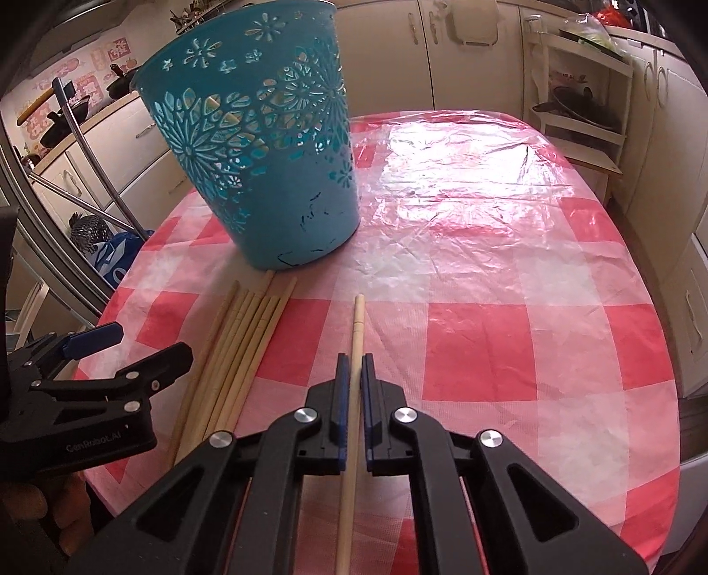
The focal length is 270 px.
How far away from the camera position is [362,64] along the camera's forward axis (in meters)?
0.788

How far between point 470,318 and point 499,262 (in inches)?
1.86

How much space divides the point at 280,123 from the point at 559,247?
0.190 metres

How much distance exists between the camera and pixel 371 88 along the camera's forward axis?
0.875 meters

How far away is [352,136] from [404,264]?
0.249 meters

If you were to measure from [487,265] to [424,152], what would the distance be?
16.8 centimetres

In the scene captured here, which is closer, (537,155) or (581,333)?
(581,333)

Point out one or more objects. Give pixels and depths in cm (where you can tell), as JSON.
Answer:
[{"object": "teal cut-out basket", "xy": [265, 167], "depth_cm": 12.5}, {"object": "single chopstick", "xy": [356, 327], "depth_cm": 14.2}, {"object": "white shelf rack", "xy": [586, 132]}, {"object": "red-checked table", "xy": [508, 336], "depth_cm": 12.4}]

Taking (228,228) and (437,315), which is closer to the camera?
(437,315)

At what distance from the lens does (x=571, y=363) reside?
0.104 metres

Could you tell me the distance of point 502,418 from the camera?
0.100 metres

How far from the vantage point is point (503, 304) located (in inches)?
5.34

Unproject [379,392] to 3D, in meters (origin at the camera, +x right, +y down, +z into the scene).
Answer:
(0.009, 0.034, 0.092)

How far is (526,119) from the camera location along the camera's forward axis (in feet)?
2.438

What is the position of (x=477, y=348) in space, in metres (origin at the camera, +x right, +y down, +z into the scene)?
(0.061, 0.026, 0.125)

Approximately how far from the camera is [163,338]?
0.173 metres

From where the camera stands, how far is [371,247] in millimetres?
186

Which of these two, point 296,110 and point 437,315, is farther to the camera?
point 437,315
